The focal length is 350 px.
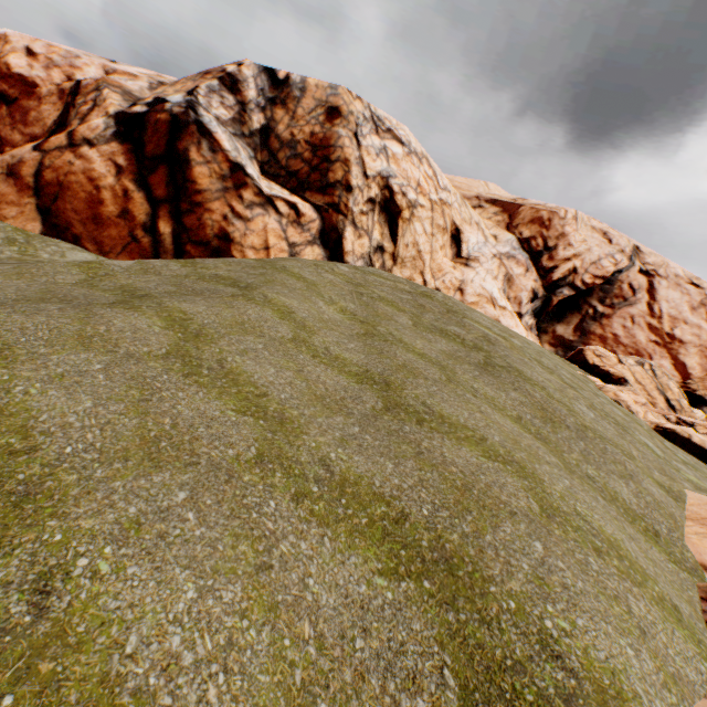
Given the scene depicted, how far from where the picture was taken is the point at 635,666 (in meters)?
3.37

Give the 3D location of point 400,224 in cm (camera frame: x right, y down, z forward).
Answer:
(309, -847, 2327)

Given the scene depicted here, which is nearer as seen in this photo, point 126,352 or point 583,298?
point 126,352

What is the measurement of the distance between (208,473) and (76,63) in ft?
94.7

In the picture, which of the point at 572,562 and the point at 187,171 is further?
the point at 187,171

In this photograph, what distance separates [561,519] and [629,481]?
4.92 meters

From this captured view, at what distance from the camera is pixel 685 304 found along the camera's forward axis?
35562 millimetres

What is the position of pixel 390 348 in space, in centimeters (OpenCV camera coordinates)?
(109, -15, 1039)

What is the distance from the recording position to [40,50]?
2044 centimetres

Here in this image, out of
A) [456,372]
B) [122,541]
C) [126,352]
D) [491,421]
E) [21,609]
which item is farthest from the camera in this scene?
[456,372]

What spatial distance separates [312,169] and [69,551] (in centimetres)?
2171

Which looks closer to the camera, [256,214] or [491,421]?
[491,421]

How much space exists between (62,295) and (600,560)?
1171 cm

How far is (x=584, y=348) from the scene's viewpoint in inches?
1008

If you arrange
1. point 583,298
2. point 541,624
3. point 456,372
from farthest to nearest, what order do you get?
point 583,298
point 456,372
point 541,624

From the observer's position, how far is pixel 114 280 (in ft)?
35.7

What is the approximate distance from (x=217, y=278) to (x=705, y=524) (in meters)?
15.1

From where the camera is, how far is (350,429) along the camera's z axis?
612 centimetres

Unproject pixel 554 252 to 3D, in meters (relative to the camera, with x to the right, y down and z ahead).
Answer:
(18.95, -9.55, 33.41)

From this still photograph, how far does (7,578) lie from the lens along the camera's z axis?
257 centimetres

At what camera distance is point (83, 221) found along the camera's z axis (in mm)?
18750

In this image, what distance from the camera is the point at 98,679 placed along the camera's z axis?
2250 mm

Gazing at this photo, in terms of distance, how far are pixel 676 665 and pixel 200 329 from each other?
8.86 m
